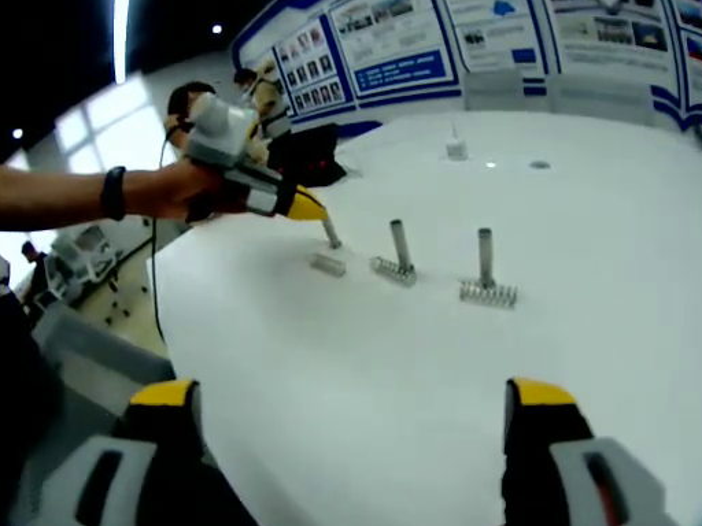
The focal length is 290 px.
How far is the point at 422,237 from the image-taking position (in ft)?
1.109

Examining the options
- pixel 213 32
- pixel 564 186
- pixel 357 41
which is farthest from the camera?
pixel 213 32

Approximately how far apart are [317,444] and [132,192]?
308mm

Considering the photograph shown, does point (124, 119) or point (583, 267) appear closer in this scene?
point (583, 267)

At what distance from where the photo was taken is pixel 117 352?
0.224 meters

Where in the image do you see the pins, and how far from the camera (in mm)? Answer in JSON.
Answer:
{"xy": [398, 243], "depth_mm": 274}

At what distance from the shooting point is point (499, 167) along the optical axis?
0.446 meters

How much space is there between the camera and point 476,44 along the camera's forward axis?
4.980 feet

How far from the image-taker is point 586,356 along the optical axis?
0.487ft

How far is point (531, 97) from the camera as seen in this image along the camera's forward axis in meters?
1.518

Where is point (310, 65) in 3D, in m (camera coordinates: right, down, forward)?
(-0.477, -2.276, 2.731)

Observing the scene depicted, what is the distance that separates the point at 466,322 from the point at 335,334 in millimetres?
114

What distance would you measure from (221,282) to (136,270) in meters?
3.535

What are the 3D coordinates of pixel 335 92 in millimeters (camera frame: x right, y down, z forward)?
(-181, -1894, 2800)

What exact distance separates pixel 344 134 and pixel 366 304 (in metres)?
3.275

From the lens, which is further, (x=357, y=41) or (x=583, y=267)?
(x=357, y=41)

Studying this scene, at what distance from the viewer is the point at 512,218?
313mm

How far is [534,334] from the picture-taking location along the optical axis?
184mm
